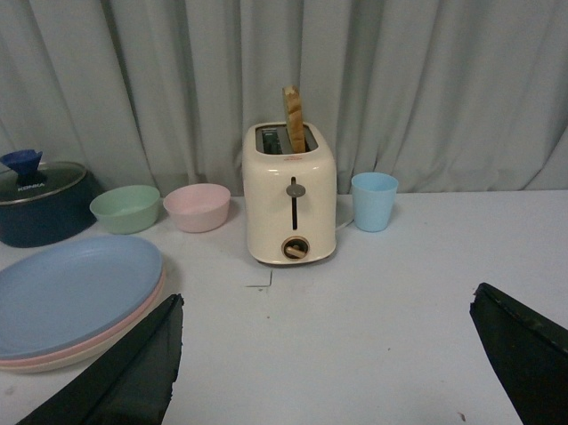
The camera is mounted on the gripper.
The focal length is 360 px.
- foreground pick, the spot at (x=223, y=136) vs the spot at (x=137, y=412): The spot at (x=137, y=412)
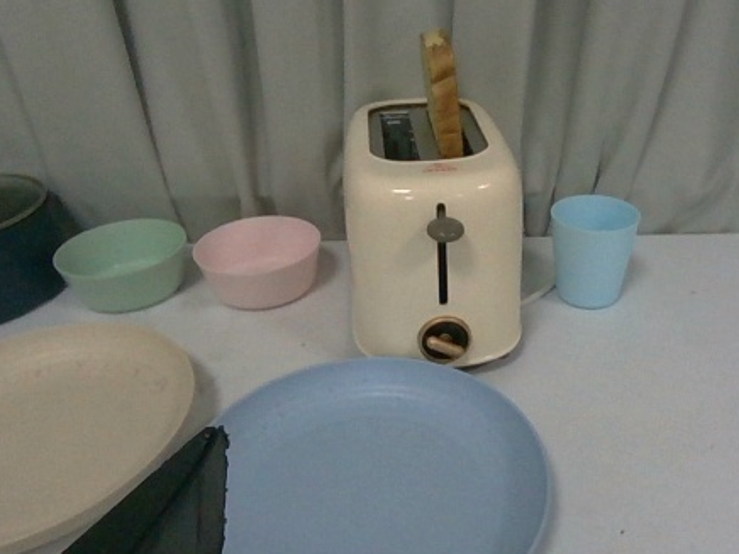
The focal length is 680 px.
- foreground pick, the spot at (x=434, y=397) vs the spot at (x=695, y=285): The spot at (x=434, y=397)
